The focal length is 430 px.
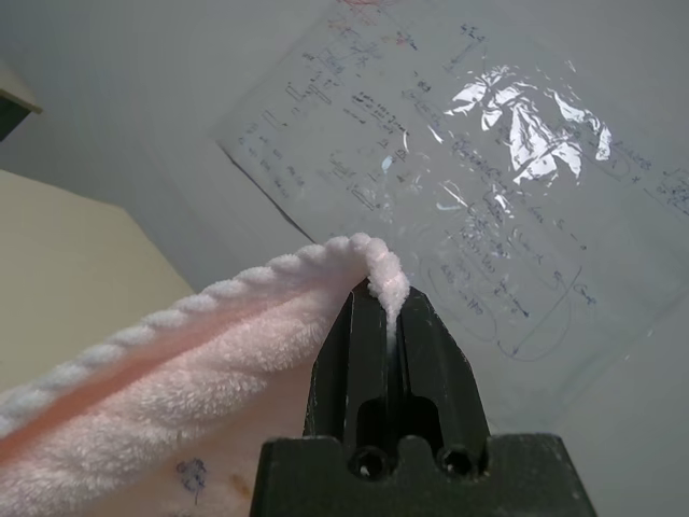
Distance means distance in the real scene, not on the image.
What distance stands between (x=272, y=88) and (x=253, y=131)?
155 millimetres

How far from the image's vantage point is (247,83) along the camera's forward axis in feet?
4.573

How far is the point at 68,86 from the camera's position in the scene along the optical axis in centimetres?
149.2

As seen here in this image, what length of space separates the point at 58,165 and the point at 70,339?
119.8 cm

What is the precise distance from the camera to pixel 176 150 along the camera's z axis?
4.638 feet

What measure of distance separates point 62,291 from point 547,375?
3.978 feet

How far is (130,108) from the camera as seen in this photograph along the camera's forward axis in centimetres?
145.0

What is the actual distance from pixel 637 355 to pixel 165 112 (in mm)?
1657

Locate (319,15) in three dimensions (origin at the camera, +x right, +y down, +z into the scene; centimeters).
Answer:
(-6.8, -79.6, 137.4)

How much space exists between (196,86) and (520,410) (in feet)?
4.759

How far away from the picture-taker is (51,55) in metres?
1.508

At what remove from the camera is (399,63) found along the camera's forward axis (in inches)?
52.07

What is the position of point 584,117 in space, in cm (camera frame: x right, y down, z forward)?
(72.2, -41.6, 124.0)

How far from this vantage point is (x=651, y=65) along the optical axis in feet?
4.013

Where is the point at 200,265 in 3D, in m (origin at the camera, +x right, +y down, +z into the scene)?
(-0.451, 0.022, 1.368)

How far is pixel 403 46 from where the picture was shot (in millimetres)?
1325

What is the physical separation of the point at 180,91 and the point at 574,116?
126.0 centimetres

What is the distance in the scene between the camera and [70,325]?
1.924 feet
